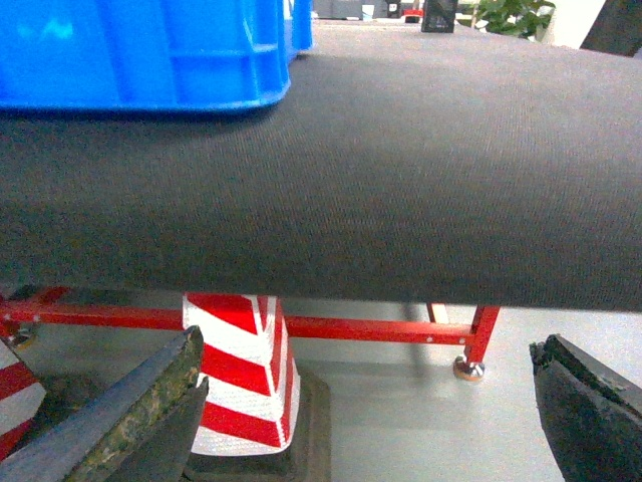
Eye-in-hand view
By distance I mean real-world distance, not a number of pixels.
Compute the norm of the vector from point (96, 208) to point (627, 397). Reply in plain English. Answer: The straight-line distance between point (96, 208) and point (627, 397) is 19.8cm.
Please compute the straight-line distance between point (337, 413) and point (467, 148). Reply in plain English. Answer: The 3D distance between point (337, 413) and point (467, 148) comes to 89.1cm.
depth from camera for point (96, 208)
Reply in plain English. Answer: The z-distance from the camera to point (96, 208) is 18.0cm.
Is point (337, 413) nearer the camera than point (627, 397), or is it the reverse? Reply in plain English. Answer: Of point (337, 413) and point (627, 397), the lower depth value goes to point (627, 397).
Q: distance between point (553, 416) and point (136, 397)? Reply in plain English. Answer: The distance of point (553, 416) from point (136, 397) is about 9.1cm.
